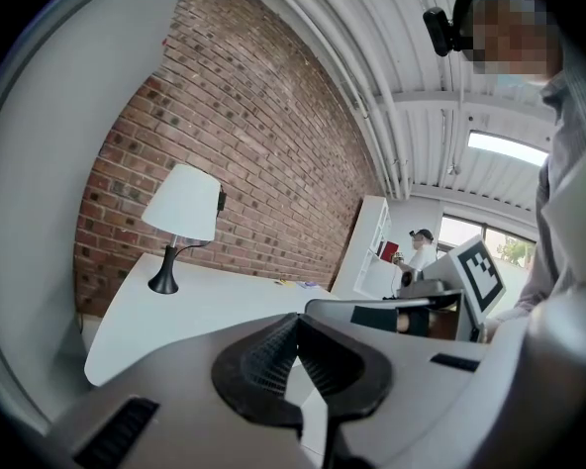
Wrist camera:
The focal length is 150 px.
Query: What's the distance to the desk at column 208, row 305 from the camera position? (Unit: mm) Reply in plain English.
Result: Depth: 417 millimetres.
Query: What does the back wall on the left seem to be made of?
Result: Reddish-brown brick
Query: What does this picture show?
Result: A wide-angle view past a black gripper shows a room with a white-shaded lamp on a white table, a brick wall, and people on the right.
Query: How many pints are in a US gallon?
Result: Eight pints
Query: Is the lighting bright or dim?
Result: The scene is brightly lit, with daylight coming through the windows.
